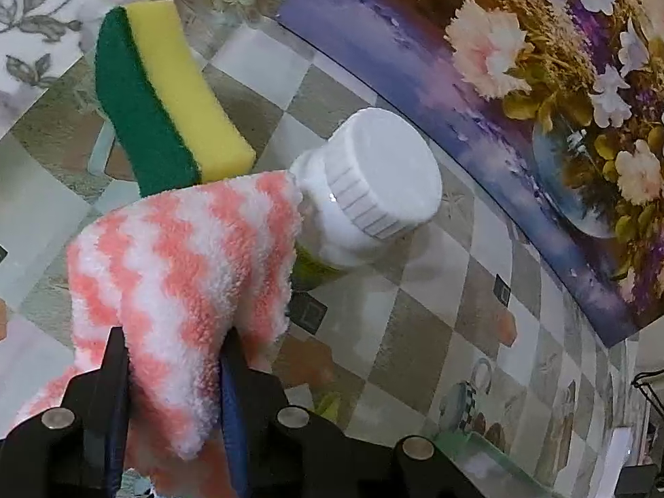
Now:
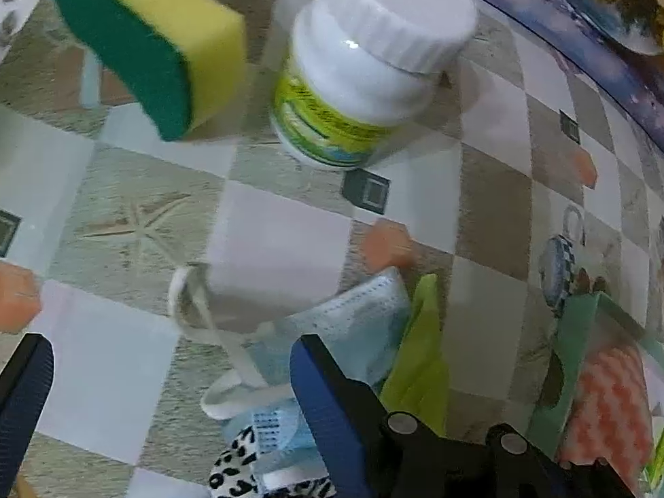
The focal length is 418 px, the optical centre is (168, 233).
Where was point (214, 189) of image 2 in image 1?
hidden
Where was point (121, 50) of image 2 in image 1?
[143, 140]
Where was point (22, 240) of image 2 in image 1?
[3, 272]
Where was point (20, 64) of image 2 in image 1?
[45, 113]
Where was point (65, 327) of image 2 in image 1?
[19, 358]
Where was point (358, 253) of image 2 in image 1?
[284, 362]
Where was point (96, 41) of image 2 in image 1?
[120, 120]
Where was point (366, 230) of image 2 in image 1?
[296, 345]
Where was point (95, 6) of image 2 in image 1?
[136, 96]
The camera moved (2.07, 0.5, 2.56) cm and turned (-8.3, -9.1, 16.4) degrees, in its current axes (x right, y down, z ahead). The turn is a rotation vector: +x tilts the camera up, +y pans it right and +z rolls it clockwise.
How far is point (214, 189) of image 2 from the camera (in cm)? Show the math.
Match in image 1: hidden, so can't triangulate
Estimated depth ≈ 18.8 cm
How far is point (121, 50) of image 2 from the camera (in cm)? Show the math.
Match in image 1: (143, 140)
Lens distortion: too large to triangulate
Estimated depth ≈ 15.4 cm
